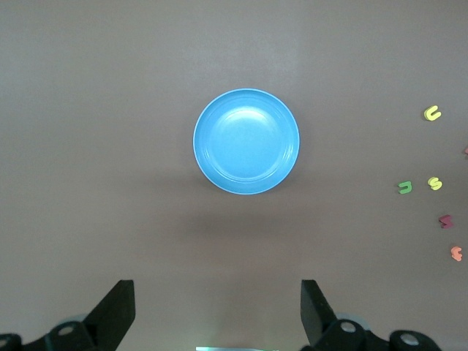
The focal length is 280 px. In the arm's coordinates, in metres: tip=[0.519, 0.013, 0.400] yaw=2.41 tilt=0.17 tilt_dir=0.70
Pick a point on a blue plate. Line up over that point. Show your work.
Blue plate: pixel (246, 134)
Going straight down, the gripper lands at: (235, 159)
Error right in the image ≈ 0.022 m
Error up in the image ≈ 0.046 m
Image right, in the arm's axes = (cos(yaw), sin(yaw)) = (cos(2.41), sin(2.41)) = (-0.744, 0.668)
Image up, in the arm's axes = (-sin(yaw), cos(yaw)) = (-0.668, -0.744)
Move = error right · image right + error up · image up = 0.022 · (-0.744, 0.668) + 0.046 · (-0.668, -0.744) = (-0.047, -0.020) m
Target = tip + move = (0.519, 0.013) + (-0.047, -0.020) = (0.472, -0.007) m
Distance to move = √((-0.047)² + (-0.020)²) = 0.051 m
Lined up to begin with (within 0.02 m)? 0.051 ≥ 0.02, so no
